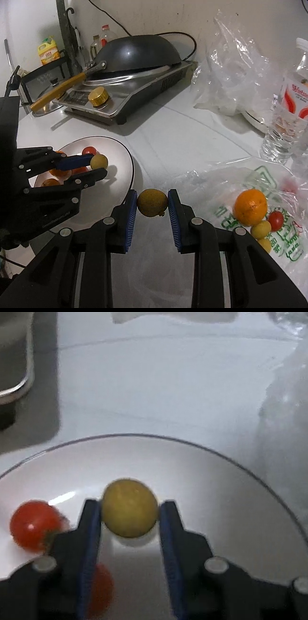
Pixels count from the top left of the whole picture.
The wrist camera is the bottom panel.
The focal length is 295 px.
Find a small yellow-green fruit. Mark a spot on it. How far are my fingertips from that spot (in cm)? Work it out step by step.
Where the fingertips would meet: pixel (127, 513), depth ≈ 13.1 cm
Small yellow-green fruit: pixel (129, 514), depth ≈ 11.2 cm
Forward = object depth - fingertip depth = 11.2 - 13.1 = -1.9 cm
Right of the fingertips ≈ 0.1 cm
Down from the fingertips ≈ -0.5 cm
Distance = √(forward² + right² + down²) = √((-1.9)² + 0.1² + (-0.5)²) = 2.0 cm
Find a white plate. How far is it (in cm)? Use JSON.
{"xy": [265, 492], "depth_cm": 12.2}
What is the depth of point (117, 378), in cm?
25.5
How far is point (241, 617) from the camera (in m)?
0.055
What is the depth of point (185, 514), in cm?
14.5
